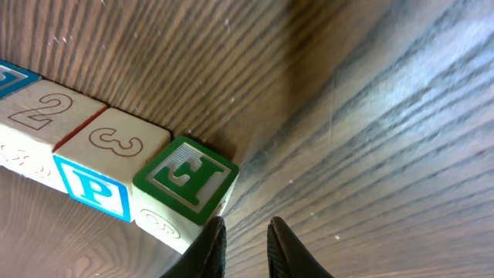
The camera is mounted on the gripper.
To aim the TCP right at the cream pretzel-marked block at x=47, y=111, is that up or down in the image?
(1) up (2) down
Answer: 1
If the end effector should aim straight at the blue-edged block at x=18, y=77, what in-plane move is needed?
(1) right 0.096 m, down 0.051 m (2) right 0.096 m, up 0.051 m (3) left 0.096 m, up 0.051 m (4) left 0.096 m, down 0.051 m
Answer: 3
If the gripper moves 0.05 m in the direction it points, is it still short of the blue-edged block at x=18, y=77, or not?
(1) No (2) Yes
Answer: 1
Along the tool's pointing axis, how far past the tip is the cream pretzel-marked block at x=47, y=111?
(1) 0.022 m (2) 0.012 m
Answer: 1
